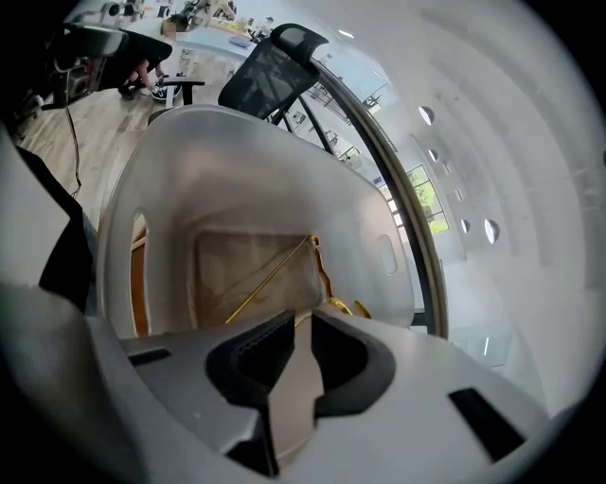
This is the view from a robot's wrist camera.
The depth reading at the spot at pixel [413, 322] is 40.6 cm.
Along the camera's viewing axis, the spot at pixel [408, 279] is 24.2 cm out.
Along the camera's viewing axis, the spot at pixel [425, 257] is 37.0 cm out.
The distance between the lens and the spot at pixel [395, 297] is 23.3 cm.
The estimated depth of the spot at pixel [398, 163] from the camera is 40.3 cm.
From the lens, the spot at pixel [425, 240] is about 37.1 cm away.
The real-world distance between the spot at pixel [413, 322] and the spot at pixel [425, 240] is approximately 31.1 cm.
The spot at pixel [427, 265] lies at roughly 36.7 cm from the camera.
